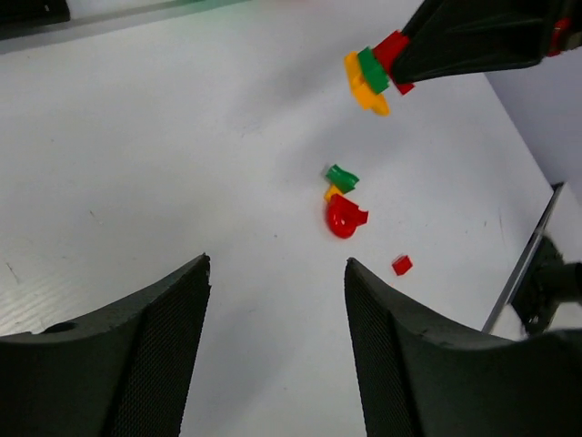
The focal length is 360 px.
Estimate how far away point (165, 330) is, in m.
0.100
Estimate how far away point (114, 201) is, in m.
0.289
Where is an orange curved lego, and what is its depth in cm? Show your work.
Position in the image: (370, 100)
Opposite edges: (344, 57), (380, 115)
Apparent span = sqrt((380 - 344)^2 + (115 - 57)^2) = 68 px
Real span: about 4.4 cm
Distance from the camera = focal length * real span / apparent span = 360 * 4.4 / 68 = 23.3 cm
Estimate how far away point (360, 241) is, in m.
0.415
